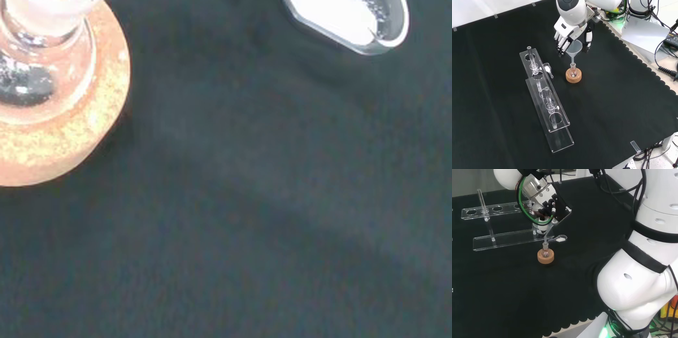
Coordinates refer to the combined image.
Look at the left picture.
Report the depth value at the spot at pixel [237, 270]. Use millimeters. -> 311
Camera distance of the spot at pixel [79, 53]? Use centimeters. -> 26.1
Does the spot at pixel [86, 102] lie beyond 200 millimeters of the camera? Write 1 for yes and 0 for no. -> 1
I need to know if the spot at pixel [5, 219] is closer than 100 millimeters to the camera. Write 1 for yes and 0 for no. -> 0
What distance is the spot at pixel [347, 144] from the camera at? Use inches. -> 13.7
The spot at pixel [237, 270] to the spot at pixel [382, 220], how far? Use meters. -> 0.073
